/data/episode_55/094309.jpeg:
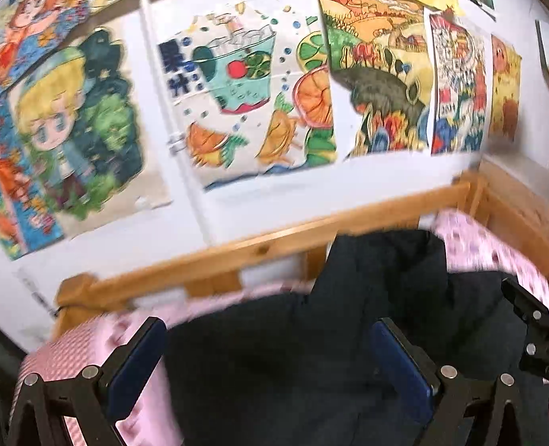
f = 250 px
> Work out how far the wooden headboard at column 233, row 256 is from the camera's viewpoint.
Approximately 0.436m
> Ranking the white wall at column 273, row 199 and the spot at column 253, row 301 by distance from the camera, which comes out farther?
The white wall at column 273, row 199
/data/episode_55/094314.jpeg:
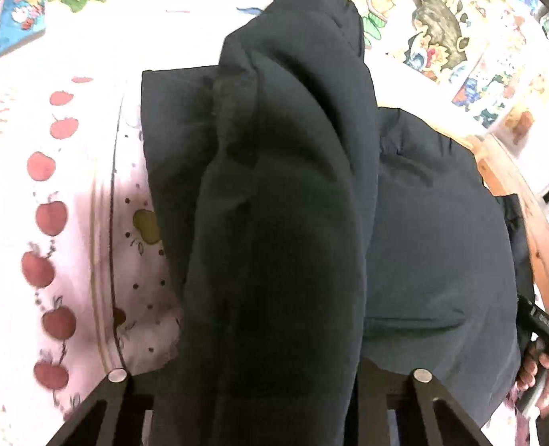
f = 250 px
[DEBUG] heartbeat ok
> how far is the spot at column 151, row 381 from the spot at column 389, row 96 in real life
Approximately 0.563m
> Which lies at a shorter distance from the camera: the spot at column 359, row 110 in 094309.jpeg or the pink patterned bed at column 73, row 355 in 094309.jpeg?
The pink patterned bed at column 73, row 355 in 094309.jpeg
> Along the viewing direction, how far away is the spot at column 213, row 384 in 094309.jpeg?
Approximately 0.182m
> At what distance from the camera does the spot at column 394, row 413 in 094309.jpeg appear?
Approximately 0.142m
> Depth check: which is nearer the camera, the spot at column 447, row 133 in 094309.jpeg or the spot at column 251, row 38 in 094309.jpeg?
The spot at column 251, row 38 in 094309.jpeg
